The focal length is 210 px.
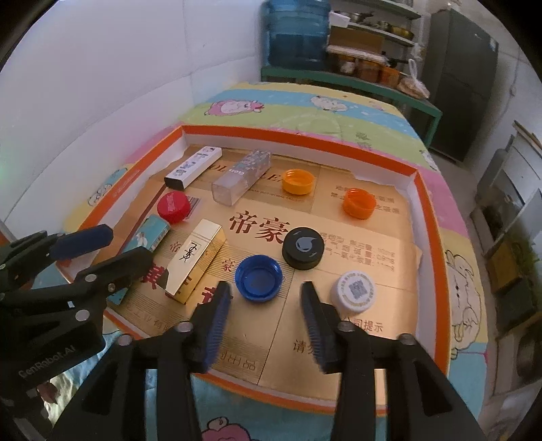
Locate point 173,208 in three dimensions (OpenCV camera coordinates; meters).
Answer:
(-0.079, -0.020, 0.163)

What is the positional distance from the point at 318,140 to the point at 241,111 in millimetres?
211

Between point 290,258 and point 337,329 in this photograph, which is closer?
point 337,329

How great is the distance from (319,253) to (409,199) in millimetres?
136

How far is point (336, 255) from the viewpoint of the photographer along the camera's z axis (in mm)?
151

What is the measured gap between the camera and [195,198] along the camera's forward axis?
0.606 ft

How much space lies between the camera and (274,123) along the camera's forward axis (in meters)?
0.302

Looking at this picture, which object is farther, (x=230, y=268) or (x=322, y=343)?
(x=230, y=268)

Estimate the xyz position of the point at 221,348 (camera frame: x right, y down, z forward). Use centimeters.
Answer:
(-2.9, 7.2, 11.4)

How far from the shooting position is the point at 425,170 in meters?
0.244

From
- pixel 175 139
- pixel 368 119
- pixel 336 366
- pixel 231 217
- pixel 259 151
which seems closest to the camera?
pixel 336 366

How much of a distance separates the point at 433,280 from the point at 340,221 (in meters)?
0.095

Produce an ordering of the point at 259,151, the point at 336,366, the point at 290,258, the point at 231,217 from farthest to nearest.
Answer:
the point at 259,151 > the point at 231,217 > the point at 290,258 > the point at 336,366

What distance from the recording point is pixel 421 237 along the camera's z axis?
0.153 meters

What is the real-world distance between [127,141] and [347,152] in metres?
0.325

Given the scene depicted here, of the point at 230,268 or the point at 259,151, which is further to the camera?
the point at 259,151

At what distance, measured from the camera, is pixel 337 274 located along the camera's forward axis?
143 millimetres

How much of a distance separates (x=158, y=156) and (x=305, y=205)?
0.179 meters

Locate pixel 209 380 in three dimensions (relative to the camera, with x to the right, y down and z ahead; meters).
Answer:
(-0.027, 0.070, 0.078)

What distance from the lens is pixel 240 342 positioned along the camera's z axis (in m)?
0.117

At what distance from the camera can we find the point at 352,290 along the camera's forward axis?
0.123m

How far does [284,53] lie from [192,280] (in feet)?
3.116

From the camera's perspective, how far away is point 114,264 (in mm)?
94
